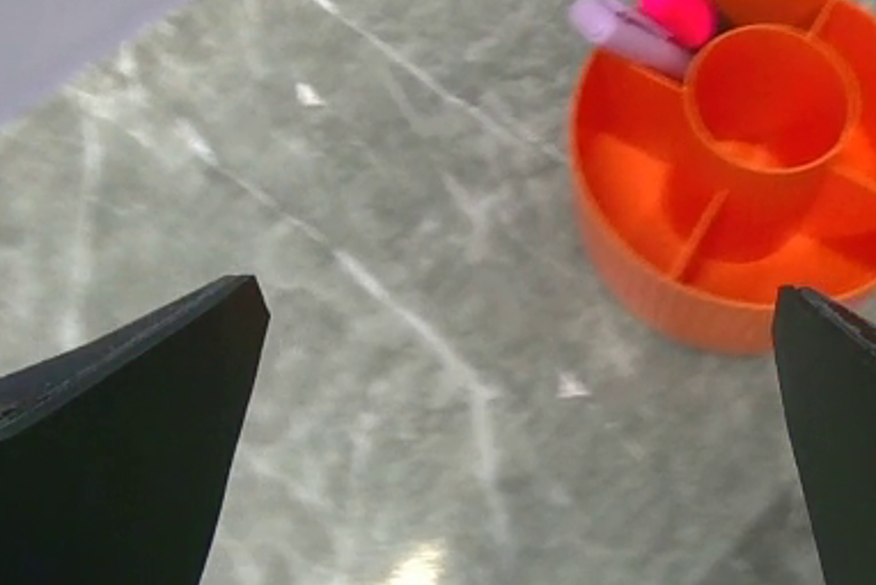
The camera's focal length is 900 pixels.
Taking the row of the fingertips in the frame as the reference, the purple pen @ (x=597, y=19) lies above it.
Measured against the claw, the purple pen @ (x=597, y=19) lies right.
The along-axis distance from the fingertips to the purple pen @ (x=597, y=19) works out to 18 cm.
